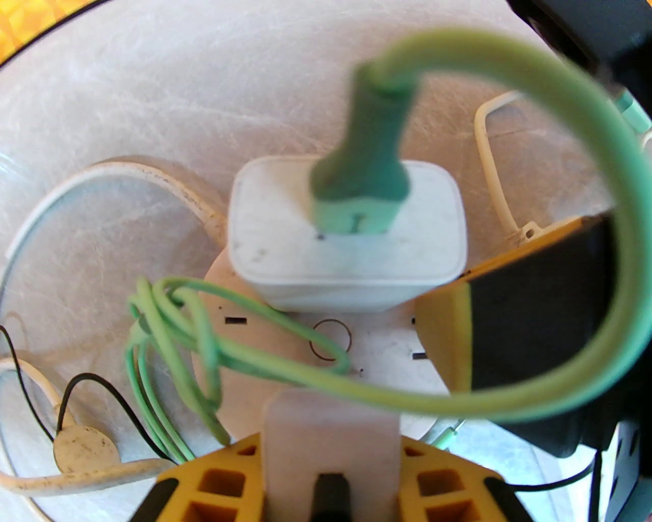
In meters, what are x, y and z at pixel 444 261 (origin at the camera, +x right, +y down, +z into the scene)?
(0.023, -0.002, 0.062)

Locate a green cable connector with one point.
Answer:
(362,173)

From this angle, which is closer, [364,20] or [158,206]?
[158,206]

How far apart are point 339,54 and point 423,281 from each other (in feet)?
0.568

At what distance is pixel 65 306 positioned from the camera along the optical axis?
0.463ft

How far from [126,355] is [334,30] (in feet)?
0.730

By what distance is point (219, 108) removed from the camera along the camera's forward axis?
0.534 feet

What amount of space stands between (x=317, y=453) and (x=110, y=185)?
168 mm

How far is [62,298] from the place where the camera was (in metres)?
0.142

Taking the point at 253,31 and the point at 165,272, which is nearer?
the point at 165,272

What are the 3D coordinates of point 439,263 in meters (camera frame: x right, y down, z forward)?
(0.022, -0.002, 0.062)

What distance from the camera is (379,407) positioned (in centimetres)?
6.1

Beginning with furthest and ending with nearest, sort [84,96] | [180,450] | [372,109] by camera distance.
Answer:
[84,96] → [180,450] → [372,109]

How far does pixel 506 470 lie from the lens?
0.137m

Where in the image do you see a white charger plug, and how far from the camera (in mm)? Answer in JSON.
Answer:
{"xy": [347, 254], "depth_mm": 62}

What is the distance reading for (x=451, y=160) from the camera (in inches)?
6.45

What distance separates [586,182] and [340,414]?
0.733 ft

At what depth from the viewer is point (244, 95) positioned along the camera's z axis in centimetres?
16.5

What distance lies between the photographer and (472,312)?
7.7 cm

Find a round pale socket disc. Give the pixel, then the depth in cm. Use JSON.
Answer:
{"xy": [274, 331], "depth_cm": 12.7}
